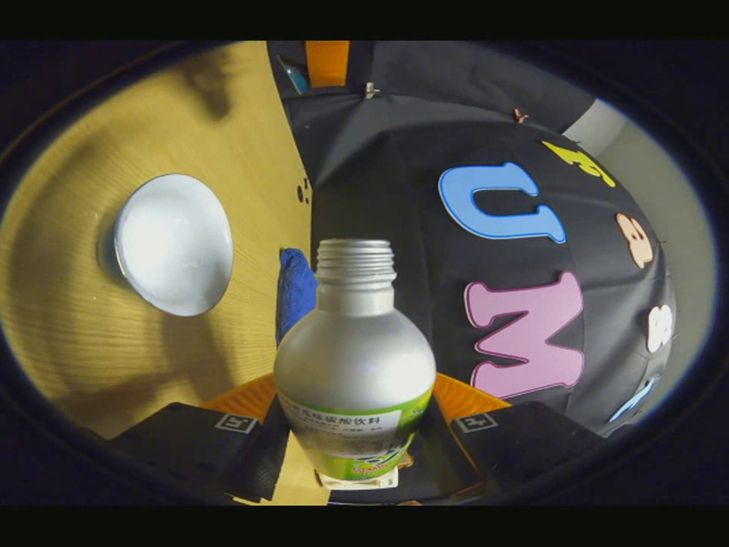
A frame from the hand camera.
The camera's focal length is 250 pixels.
Any bottle in view? (yes/no)
yes

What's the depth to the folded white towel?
no folded white towel in view

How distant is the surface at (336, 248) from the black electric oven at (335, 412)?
not visible

